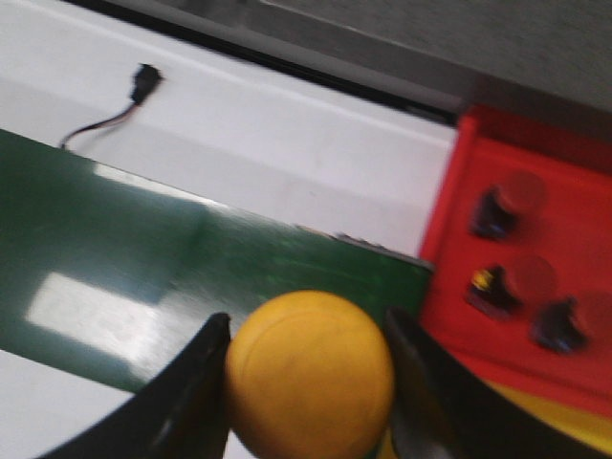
[request] Under 0.1 meters from the camera, point (404,258)? Reply YES or NO.
[reply] NO
[request] Under 0.2 meters from the camera, point (406,327)? Reply YES or NO.
[reply] YES
[request] Under 0.2 meters from the camera, point (213,76)? Reply YES or NO.
[reply] NO
[request] Under 0.3 meters from the camera, point (531,166)? Reply YES or NO.
[reply] NO
[request] Under 0.05 meters from the camera, point (247,445)? Reply YES or NO.
[reply] NO
